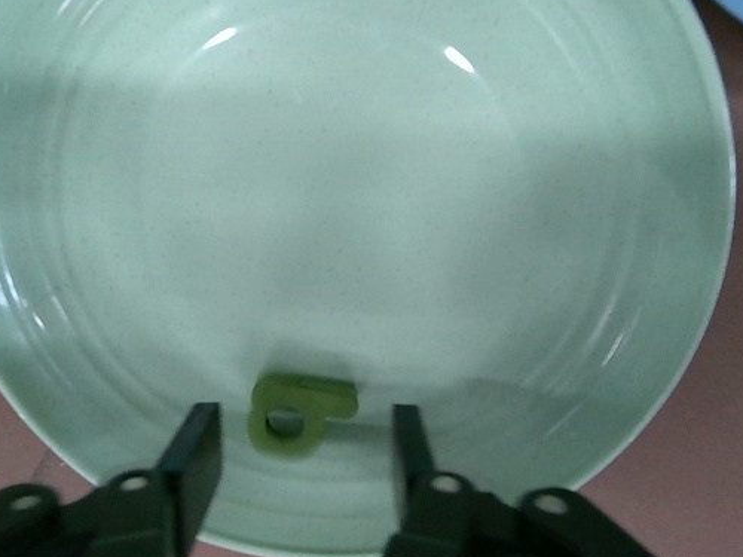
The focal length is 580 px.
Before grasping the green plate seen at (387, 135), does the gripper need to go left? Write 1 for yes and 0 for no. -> 0
